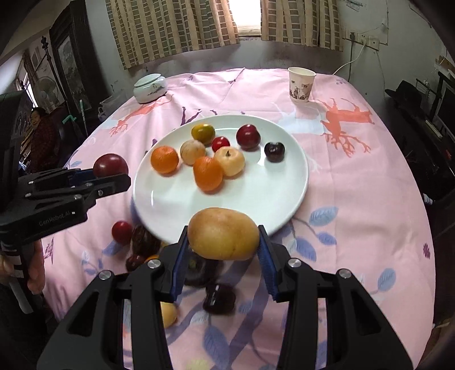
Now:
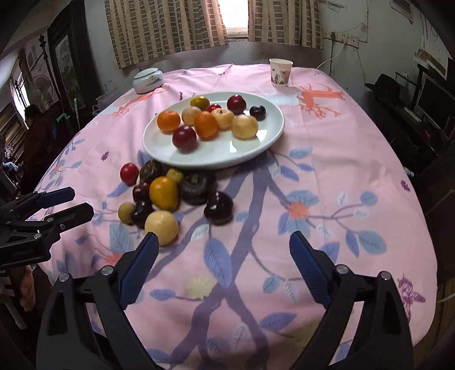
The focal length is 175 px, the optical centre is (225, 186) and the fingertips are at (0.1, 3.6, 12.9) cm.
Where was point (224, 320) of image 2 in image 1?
out of view
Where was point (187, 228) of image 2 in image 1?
[186, 313]
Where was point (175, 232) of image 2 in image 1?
[174, 317]
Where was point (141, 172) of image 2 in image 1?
[134, 235]
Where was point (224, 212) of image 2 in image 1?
[225, 307]
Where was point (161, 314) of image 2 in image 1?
out of view
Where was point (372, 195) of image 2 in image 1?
[392, 273]
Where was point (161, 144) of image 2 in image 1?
[157, 190]
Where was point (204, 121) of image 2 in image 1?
[206, 172]
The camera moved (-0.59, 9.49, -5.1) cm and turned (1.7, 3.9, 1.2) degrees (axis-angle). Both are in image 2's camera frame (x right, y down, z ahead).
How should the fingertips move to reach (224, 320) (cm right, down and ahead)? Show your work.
In image 1: out of view, so can't triangulate
Depth by eye ≈ 11.2 cm
Right of the camera ≈ -0.1 cm
Down from the camera ≈ 11.0 cm
Offset = (right, down, depth) − fingertips = (-0.1, 11.0, 11.2) − (0.1, 3.6, 12.9) = (-0.2, 7.4, -1.7) cm
Would the fingertips close on that exact spot? no
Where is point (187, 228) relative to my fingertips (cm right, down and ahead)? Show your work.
In image 1: (186, 313)
Lens distortion: too large to triangulate
Depth by eye ≈ 19.7 cm
Right of the camera ≈ -4.4 cm
Down from the camera ≈ 5.0 cm
Offset = (right, down, depth) − fingertips = (-4.4, 5.0, 19.7) − (0.1, 3.6, 12.9) = (-4.5, 1.4, 6.8) cm
Would the fingertips close on that exact spot? no
